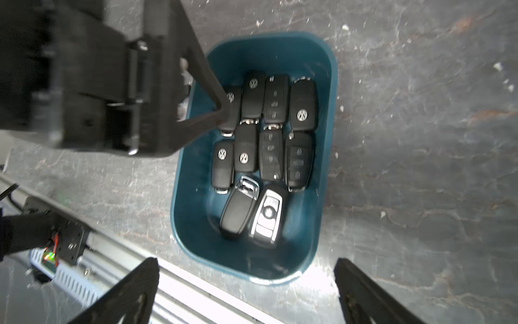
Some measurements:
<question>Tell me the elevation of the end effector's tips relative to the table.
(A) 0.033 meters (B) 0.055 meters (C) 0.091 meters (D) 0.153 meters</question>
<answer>(D) 0.153 meters</answer>
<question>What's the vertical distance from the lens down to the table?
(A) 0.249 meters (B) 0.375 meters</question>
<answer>(A) 0.249 meters</answer>
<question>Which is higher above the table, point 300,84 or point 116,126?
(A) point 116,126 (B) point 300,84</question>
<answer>(A) point 116,126</answer>
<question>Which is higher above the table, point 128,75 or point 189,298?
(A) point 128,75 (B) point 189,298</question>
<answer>(A) point 128,75</answer>
